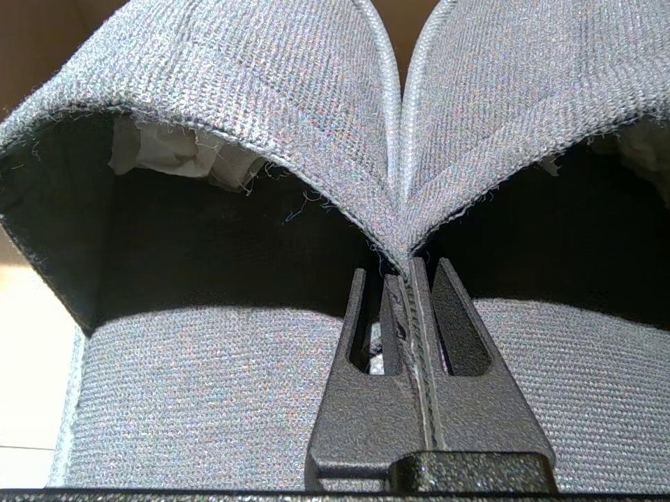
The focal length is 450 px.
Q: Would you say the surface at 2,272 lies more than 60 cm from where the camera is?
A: Yes.
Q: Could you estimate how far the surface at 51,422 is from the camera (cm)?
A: 71.4 cm.
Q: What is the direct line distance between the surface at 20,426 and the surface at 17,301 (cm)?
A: 24.1 cm.
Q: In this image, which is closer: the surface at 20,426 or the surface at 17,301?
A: The surface at 20,426.
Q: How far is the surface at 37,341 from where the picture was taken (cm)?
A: 79.9 cm.
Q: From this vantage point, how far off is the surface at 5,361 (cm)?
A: 77.9 cm.
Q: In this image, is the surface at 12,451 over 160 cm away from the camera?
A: No.
